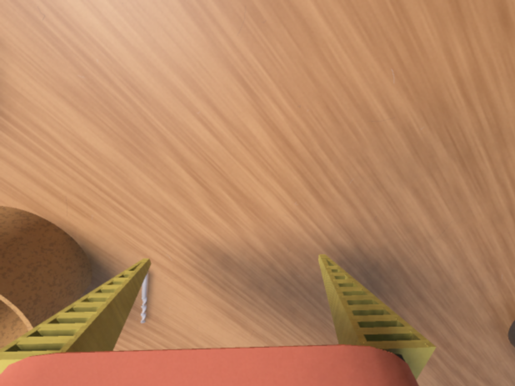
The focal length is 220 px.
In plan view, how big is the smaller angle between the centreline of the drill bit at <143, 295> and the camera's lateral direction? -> 75°
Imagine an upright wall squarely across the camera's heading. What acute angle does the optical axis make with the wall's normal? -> 65°
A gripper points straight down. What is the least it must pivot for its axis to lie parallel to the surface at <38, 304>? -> 1°
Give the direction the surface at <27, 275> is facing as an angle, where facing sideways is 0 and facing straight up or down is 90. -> 2°
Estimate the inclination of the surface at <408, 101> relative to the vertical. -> 90°
